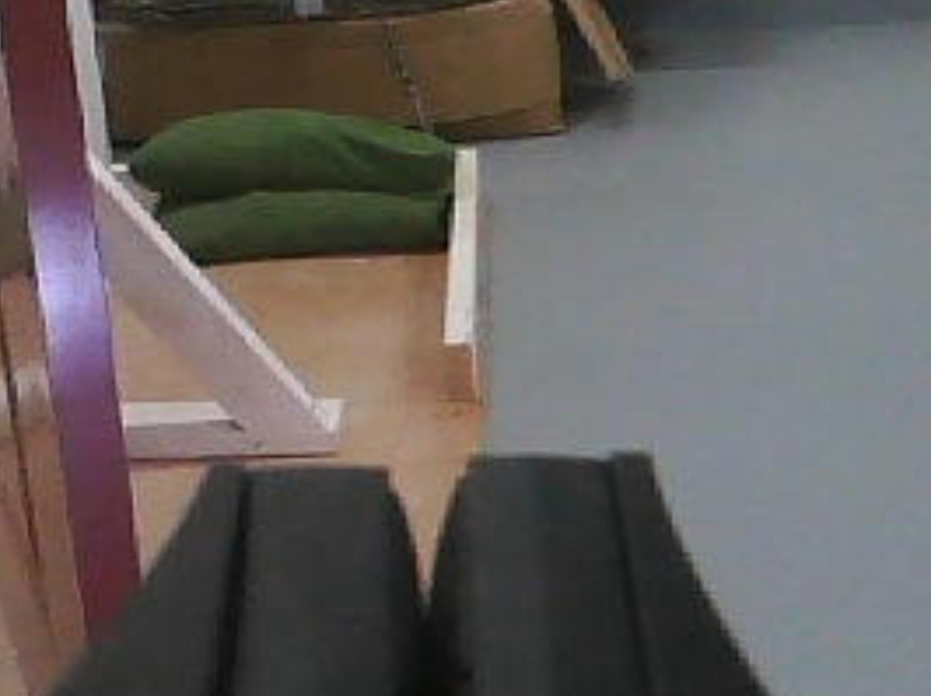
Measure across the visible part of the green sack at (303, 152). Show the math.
Real span ≈ 45.1 cm
Edge pixels: (130, 158), (452, 148)
Span in pixels = √((452 − 130)² + (158 − 148)²) = 322 px
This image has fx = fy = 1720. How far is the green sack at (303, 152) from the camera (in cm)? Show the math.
Distance from the camera = focal length × real span ÷ span in pixels = 1720 × 45.1 ÷ 322 = 240.9 cm
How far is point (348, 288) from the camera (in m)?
2.332
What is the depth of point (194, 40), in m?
2.820
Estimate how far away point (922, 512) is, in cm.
176.9
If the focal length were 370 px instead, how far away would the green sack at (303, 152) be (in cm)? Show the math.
Distance from the camera = focal length × real span ÷ span in pixels = 370 × 45.1 ÷ 322 = 51.8 cm
